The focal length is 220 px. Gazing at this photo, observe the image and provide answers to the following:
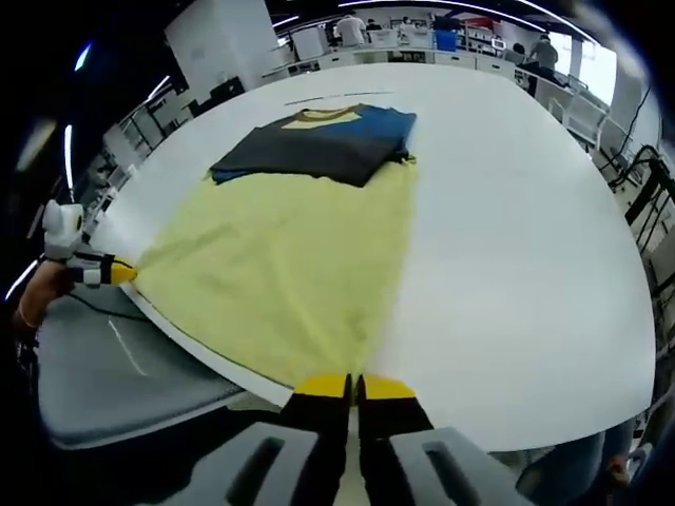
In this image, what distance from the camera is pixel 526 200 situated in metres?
0.167

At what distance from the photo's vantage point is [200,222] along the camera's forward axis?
0.246 meters

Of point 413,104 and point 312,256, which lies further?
point 413,104

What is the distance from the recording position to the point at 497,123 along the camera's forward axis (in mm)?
255

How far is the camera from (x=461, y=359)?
0.118 meters

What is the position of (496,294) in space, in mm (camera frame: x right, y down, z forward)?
(104, 17, 133)

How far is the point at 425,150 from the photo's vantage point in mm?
229

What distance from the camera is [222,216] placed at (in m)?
0.239

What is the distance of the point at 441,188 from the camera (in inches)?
7.56

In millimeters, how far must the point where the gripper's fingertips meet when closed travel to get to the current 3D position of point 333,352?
22

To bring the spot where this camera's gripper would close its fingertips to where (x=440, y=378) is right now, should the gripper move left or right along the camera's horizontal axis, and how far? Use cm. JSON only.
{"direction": "right", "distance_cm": 4.3}

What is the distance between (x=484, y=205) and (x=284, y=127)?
37.0 centimetres

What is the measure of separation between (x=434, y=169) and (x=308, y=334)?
0.666 feet

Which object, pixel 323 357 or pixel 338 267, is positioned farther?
pixel 338 267

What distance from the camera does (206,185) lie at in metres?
0.303

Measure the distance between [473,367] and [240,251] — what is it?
21.8cm

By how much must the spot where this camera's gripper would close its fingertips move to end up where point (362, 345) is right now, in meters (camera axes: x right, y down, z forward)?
(-0.004, -0.009, 0.005)

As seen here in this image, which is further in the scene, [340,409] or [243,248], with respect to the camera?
[243,248]

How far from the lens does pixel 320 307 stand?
0.494 feet

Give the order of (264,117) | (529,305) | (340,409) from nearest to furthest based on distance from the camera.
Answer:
(340,409), (529,305), (264,117)

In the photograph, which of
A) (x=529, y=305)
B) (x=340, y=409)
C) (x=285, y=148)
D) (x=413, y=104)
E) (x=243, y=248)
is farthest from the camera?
(x=413, y=104)

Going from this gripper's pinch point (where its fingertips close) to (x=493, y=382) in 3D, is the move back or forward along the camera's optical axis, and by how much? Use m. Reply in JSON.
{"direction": "back", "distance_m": 0.022}

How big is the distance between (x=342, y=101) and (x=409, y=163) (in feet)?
1.007

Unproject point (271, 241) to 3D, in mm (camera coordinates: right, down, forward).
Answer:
(-73, -27, 196)

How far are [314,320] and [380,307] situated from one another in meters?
0.045

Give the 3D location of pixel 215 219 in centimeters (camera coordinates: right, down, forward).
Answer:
(-17.1, -6.5, 23.9)

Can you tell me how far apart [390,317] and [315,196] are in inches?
5.70
